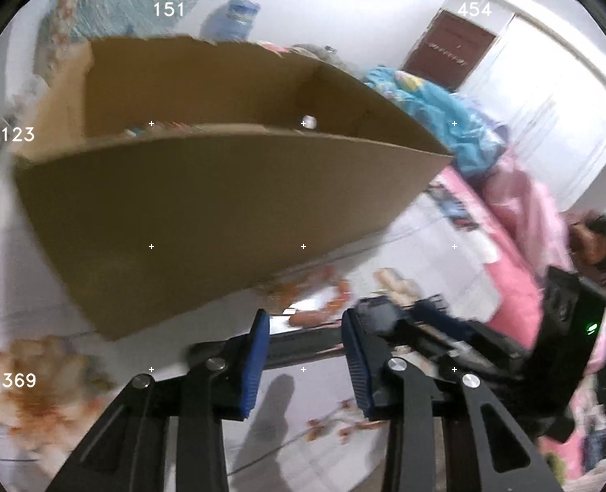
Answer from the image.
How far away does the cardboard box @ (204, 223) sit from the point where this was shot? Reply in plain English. That's 3.2 in.
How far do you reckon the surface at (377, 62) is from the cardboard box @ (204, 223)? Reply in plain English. Roughly 119.6 in.
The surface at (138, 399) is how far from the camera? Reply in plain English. Approximately 2.1 in.
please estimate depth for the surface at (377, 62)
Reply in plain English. 84.8 in, roughly.
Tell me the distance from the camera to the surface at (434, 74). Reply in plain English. Depth: 79.9 in.
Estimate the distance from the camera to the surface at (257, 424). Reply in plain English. It's 4.3 in away.
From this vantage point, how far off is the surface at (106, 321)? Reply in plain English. Roughly 3.3 in from the viewpoint.
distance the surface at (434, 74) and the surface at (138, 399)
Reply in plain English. It comes to 125.1 in.
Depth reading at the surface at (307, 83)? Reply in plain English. 11.7 in from the camera.
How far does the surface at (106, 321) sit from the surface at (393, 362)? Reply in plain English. 4.7 in or so.
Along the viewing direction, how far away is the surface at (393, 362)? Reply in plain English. It's roughly 2.9 in from the lens.
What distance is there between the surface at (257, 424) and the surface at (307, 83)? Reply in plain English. It comes to 14.7 in.
